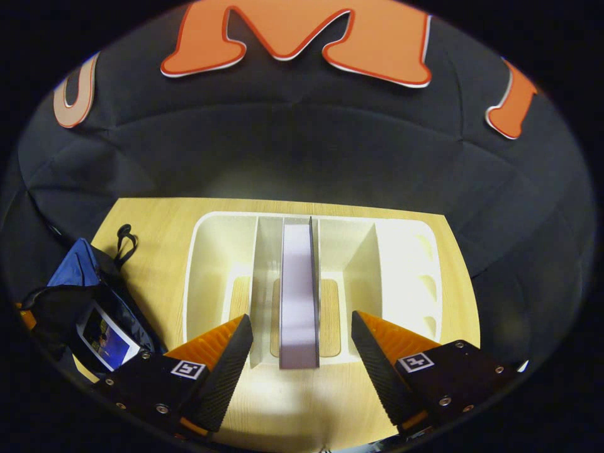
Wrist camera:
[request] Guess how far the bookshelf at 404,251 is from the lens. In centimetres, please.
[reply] Estimated at 27.1 centimetres.
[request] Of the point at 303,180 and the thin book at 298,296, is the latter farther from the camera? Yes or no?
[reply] no
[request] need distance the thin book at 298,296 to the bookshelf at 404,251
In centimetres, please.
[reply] About 19.4 centimetres, straight-line.
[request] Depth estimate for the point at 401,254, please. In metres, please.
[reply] Roughly 0.268 metres from the viewpoint.
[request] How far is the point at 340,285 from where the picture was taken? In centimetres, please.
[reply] It's 39.3 centimetres away.
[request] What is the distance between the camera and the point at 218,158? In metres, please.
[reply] Depth: 0.356 metres.
